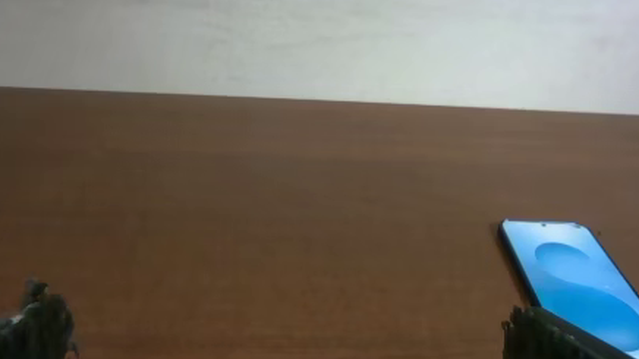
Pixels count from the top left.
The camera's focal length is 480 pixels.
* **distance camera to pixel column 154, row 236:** 14.8 inches
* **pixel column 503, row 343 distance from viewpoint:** 12.4 inches
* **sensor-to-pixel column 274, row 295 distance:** 13.1 inches
